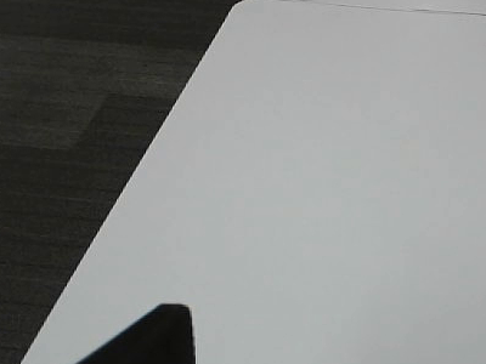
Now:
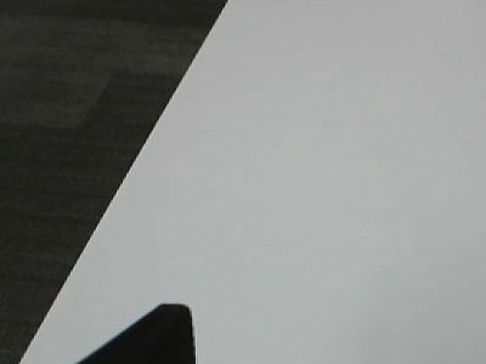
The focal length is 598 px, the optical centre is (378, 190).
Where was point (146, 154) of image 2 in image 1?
[139, 174]
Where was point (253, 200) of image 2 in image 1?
[245, 220]
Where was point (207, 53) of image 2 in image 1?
[201, 76]
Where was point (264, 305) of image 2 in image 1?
[254, 324]
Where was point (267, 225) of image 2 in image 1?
[259, 244]
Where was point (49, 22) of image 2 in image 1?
[44, 45]
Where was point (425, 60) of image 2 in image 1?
[416, 82]
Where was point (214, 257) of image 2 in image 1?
[205, 277]
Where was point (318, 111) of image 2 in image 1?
[310, 132]
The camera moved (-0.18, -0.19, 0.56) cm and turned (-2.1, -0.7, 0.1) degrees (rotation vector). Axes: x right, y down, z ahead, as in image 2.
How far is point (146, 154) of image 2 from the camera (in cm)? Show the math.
Match in image 1: (139, 174)
Lens distortion: small
With the camera's turn undone = (139, 174) rotated by (2.1, 0.7, -0.1) degrees = (147, 153)
Parallax in x = 147 - 146 = 1 px, too small to triangulate
Estimated depth ≈ 48.5 cm
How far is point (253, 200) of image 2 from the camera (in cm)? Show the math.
Match in image 1: (245, 220)
Lens distortion: small
With the camera's turn undone = (245, 220) rotated by (2.1, 0.7, -0.1) degrees = (253, 198)
Parallax in y = 198 - 200 = -2 px, too small to triangulate
Estimated depth ≈ 45.5 cm
